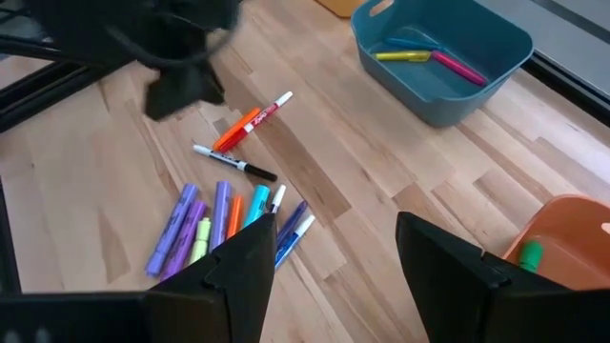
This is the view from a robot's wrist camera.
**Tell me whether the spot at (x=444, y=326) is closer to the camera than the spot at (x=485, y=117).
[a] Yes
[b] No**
[a]

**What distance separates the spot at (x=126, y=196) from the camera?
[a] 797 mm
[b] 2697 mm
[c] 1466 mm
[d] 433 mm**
[d]

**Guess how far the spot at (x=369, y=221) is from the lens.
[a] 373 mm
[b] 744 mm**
[a]

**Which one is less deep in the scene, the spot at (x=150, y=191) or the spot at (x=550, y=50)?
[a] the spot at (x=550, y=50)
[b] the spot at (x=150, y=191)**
[b]

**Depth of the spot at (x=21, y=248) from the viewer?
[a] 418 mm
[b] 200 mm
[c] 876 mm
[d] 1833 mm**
[a]

